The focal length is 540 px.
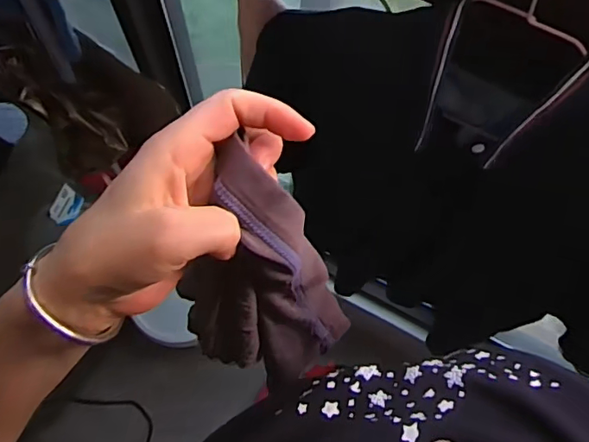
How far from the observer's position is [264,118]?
258 mm

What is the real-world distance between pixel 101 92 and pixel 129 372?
105.5cm

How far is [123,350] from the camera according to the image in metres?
1.649

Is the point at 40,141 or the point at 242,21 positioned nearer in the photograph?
the point at 242,21

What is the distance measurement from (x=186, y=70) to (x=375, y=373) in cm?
65.4

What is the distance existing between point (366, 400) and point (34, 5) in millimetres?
682

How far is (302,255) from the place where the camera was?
295 millimetres

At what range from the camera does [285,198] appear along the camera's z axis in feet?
0.877

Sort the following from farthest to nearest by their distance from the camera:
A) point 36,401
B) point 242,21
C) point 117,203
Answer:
point 242,21, point 36,401, point 117,203

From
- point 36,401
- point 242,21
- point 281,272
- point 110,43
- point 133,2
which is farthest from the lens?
point 110,43

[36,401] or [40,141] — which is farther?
[40,141]

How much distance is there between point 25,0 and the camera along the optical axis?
0.719 metres

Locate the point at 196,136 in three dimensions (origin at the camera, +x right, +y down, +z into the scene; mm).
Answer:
(-45, -38, 247)

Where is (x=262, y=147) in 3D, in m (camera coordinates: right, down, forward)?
(-0.016, -0.037, 0.272)

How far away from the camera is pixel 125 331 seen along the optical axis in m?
1.634

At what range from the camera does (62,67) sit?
32.67 inches

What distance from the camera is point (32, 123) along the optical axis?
823mm

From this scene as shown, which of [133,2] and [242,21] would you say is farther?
[133,2]

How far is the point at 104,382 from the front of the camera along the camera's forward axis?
163.5 centimetres

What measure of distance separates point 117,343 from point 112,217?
1517 millimetres

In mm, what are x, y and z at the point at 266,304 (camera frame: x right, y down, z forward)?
(-18, 53, 345)

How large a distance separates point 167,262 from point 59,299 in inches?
2.26

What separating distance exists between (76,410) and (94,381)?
13.9 centimetres
